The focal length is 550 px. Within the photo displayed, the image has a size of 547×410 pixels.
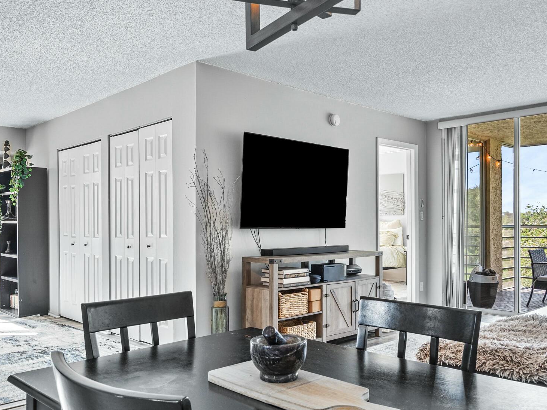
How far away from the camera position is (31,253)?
6.80 metres

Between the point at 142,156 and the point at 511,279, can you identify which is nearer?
the point at 142,156

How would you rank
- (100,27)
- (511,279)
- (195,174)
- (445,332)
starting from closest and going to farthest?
(445,332) < (100,27) < (195,174) < (511,279)

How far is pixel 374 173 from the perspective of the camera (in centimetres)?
622

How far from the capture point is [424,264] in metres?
6.82

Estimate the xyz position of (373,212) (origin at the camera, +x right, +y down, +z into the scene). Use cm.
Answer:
(116, 9, 620)

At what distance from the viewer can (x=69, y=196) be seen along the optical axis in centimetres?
645

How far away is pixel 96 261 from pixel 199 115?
7.51 ft

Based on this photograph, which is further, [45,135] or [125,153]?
[45,135]

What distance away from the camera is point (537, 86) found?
16.9 ft

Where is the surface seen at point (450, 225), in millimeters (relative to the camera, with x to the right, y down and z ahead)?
(2210, 248, 6683)

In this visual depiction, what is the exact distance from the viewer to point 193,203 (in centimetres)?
458

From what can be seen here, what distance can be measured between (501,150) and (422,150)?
38.1 inches

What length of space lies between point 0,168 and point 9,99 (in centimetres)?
179

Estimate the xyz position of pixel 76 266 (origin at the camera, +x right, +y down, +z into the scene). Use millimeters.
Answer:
(-2217, 699, 6308)

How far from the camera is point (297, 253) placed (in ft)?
16.3

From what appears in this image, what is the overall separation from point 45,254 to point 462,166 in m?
5.29

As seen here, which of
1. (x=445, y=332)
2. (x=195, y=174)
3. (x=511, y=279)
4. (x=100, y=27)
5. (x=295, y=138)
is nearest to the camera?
(x=445, y=332)

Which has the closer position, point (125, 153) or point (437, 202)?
point (125, 153)

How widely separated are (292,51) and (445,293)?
387cm

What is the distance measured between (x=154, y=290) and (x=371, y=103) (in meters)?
3.01

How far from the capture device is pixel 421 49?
4.11 m

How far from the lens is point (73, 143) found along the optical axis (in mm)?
6391
